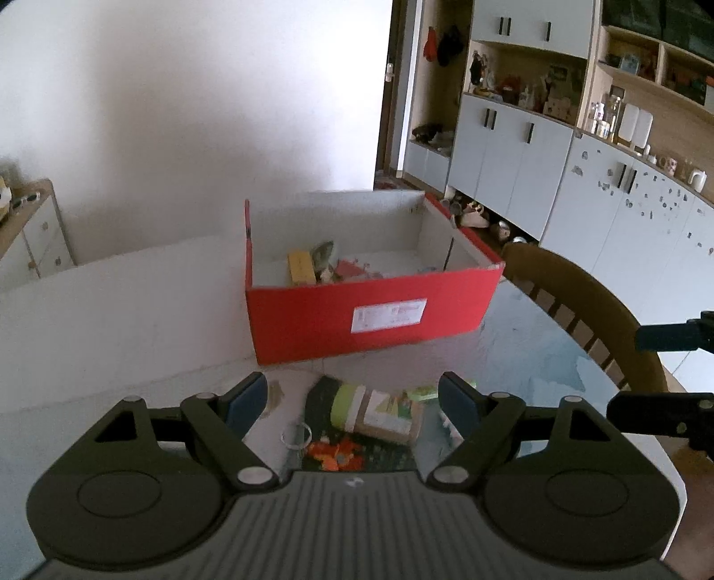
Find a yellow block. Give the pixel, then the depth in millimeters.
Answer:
(300, 267), 427 millimeters

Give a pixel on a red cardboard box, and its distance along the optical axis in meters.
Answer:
(313,321), 0.311 meters

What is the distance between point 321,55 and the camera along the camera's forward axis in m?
0.93

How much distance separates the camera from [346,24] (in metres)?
0.88

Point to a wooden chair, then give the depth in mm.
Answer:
[593,312], 475 mm

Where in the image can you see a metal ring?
[296, 435]

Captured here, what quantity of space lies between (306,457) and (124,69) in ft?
3.73

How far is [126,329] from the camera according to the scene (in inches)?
13.88

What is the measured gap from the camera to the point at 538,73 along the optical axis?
1.68 metres

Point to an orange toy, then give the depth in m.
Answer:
(335, 452), 0.257 m

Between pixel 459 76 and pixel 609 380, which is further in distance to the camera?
pixel 459 76

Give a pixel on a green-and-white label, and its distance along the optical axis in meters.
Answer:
(379,413), 0.260 meters

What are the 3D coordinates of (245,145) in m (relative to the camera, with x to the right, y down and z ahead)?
(-0.370, -0.522, 1.028)

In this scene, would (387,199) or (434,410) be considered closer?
(434,410)

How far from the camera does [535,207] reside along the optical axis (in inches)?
71.68

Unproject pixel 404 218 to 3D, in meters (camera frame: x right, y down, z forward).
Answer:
(0.080, -0.120, 0.502)

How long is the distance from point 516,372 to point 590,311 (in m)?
0.27

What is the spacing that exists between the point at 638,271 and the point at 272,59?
1940 millimetres

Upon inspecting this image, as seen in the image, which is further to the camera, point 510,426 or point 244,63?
point 244,63

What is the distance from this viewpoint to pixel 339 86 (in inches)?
40.66

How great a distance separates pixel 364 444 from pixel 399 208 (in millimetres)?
344

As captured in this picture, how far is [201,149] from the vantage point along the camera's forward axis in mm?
962

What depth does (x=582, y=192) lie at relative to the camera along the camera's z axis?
1484 mm
